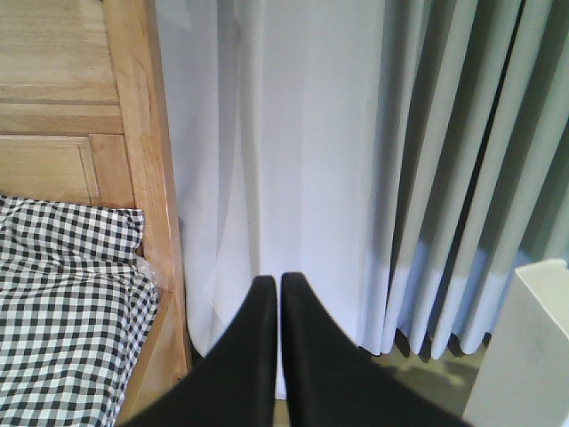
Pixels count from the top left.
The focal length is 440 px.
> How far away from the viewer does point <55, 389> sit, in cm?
57.2 centimeters
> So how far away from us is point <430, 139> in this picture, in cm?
95.2 centimeters
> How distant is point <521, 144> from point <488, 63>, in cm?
22.7 centimeters
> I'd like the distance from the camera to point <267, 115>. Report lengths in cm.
81.3 centimeters
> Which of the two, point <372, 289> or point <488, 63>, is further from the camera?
Point <372, 289>
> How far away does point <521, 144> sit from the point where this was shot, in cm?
99.8 centimeters
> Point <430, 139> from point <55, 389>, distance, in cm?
81.4 centimeters
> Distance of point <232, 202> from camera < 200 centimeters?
Yes
